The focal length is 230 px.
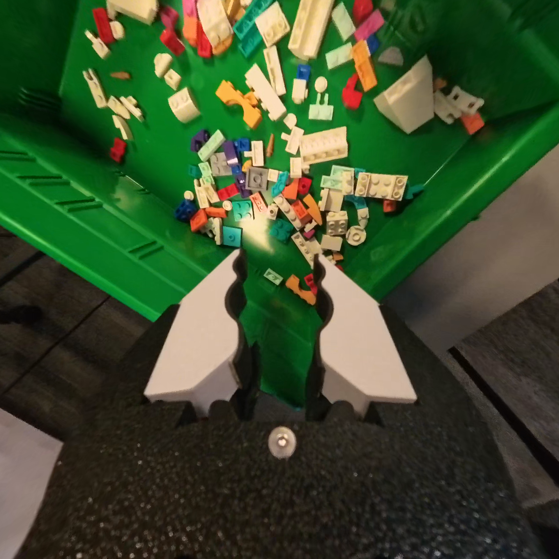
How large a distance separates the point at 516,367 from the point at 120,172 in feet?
5.34

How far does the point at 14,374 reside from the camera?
1.53 meters

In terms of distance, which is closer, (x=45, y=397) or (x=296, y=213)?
(x=296, y=213)

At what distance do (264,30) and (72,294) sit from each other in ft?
5.02

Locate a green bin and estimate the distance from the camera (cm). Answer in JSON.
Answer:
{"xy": [90, 211], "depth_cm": 14.7}

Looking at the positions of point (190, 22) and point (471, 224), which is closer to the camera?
point (190, 22)

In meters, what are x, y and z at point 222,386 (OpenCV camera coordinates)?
(-0.017, 0.031, 0.068)

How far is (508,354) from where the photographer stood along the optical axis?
3.577 feet

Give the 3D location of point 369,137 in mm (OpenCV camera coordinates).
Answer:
(63, -99, 164)

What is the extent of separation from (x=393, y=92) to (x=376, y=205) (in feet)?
0.23

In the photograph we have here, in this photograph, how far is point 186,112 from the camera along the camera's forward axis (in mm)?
167

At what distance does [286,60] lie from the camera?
6.03 inches

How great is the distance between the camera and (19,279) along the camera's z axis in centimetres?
122.2

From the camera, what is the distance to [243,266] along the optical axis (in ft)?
0.42

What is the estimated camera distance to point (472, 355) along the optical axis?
1124 mm

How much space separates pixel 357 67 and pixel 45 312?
1791 millimetres

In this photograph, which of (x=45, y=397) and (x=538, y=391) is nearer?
(x=538, y=391)

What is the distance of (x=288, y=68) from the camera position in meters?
0.15
